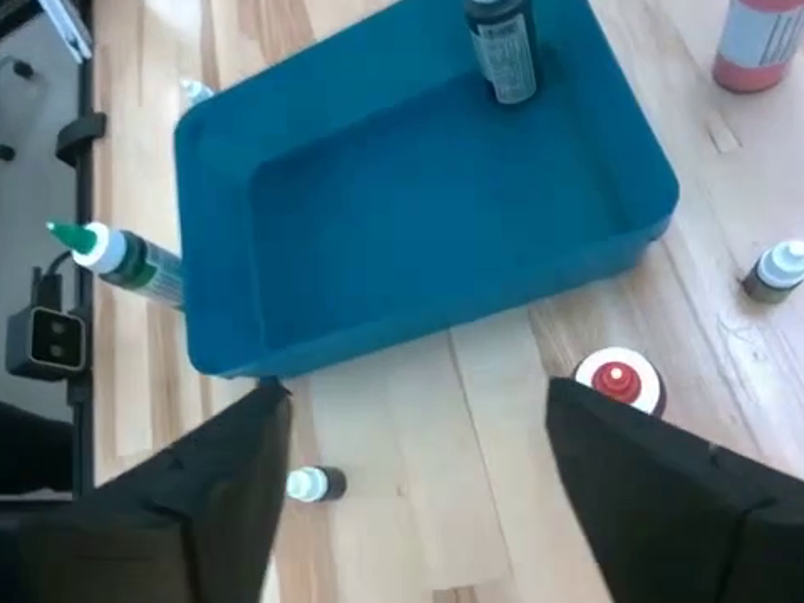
How far is the fingertip position from the red cap located at (613, 379)?
0.102 metres
In the gripper's camera frame: up or down to point at the pink-capped bottle located at (771, 47)?
up
Is the tiny bottle located at (129, 262) positioned less than 0.6 metres from the arm's fingertips?
yep
to reach the pink-capped bottle located at (771, 47) do the jaws go right?
yep
How far forward is the pink-capped bottle located at (771, 47), measured from the fingertips along where the gripper points?
0.188 metres
